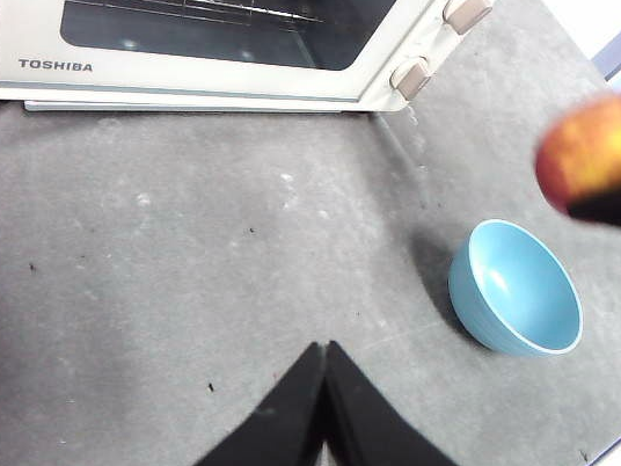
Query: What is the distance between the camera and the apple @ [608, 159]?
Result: Approximately 20.2cm.
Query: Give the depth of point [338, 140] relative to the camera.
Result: Approximately 50.8cm.
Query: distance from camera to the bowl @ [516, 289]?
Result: Approximately 48.5cm.
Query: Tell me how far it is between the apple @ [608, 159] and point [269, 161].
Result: Approximately 28.9cm.
